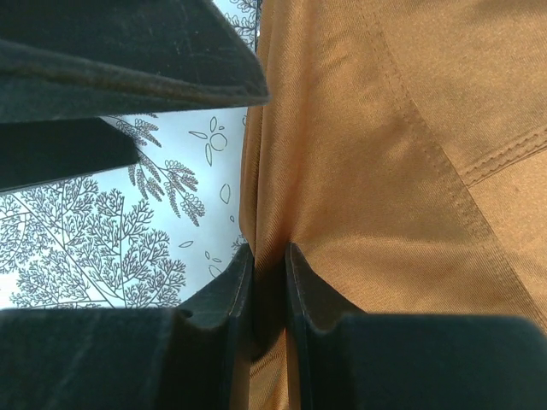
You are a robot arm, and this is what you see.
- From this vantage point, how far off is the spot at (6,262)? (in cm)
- About 17.9 centimeters.
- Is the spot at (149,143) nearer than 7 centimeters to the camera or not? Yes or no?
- No
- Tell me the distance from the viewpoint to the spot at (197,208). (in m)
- Its depth is about 0.160 meters.
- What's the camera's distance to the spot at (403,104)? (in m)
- That's 0.137 meters.
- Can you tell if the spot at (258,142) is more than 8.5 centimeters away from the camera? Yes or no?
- Yes
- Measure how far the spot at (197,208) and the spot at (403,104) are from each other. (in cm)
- Around 10.2 centimeters.
